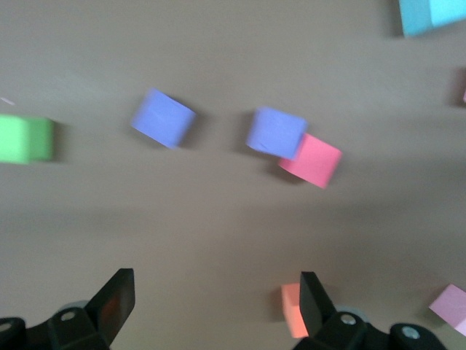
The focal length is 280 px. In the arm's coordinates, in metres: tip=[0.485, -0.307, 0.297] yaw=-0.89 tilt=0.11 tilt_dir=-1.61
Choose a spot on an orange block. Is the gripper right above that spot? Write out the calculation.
Orange block: pixel (293, 310)
Going straight down, the gripper lands at: (213, 186)
Offset right in the picture ~ 0.120 m
Offset up in the picture ~ -0.198 m
Picture right, in the arm's axes = (cos(yaw), sin(yaw)) = (cos(-0.89), sin(-0.89)) = (0.629, -0.777)
Picture up, in the arm's axes = (-sin(yaw), cos(yaw)) = (0.777, 0.629)
Move = offset right * picture right + offset up * picture up = 0.120 * (0.629, -0.777) + (-0.198) * (0.777, 0.629) = (-0.078, -0.218) m
Goal = tip + move = (0.485, -0.307) + (-0.078, -0.218) = (0.407, -0.525) m
Length of the move = sqrt((-0.078)**2 + (-0.218)**2) = 0.232 m
Lined up (within 0.02 m)? 0.232 >= 0.02, so no
